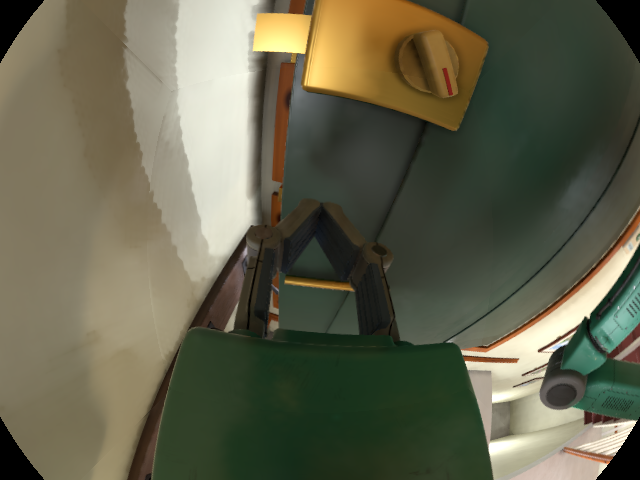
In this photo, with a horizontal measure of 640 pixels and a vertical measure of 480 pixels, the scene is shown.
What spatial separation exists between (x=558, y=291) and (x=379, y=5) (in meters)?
0.753

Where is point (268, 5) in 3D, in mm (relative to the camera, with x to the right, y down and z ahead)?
(-67, -306, 163)

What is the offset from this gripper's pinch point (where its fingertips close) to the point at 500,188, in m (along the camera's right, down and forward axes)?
(0.177, -0.041, 0.033)

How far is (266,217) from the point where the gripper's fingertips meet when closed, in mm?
359

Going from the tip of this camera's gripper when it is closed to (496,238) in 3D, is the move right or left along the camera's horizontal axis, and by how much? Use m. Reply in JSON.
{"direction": "right", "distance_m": 0.217}

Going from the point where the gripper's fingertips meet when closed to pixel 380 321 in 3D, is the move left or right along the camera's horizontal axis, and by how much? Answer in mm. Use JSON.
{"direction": "right", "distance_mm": 22}

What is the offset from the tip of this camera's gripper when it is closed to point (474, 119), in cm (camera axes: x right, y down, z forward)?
(11.7, -8.1, -0.8)

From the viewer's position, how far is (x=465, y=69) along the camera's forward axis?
3.10 inches

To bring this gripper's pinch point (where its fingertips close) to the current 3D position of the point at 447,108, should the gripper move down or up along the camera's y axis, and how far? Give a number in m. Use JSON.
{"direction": "up", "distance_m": 0.069}

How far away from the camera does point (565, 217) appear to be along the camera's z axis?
177mm

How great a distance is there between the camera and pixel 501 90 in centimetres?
9.6

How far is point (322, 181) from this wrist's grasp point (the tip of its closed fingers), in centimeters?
6.5

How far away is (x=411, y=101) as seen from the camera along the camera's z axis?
3.94 inches

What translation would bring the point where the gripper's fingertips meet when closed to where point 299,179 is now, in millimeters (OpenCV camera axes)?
(-16, -41, 50)

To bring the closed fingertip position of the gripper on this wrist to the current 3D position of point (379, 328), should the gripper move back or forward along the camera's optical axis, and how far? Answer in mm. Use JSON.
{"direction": "back", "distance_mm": 55}

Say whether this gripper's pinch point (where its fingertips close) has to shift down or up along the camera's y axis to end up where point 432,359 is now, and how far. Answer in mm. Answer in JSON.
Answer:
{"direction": "down", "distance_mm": 38}

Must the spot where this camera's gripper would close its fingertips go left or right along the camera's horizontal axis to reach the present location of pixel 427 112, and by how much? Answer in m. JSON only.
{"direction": "right", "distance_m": 0.064}

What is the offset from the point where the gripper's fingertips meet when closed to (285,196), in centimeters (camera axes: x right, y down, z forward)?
(-2.9, -2.9, 6.4)

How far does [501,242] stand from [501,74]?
0.203m

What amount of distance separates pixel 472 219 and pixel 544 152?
111mm
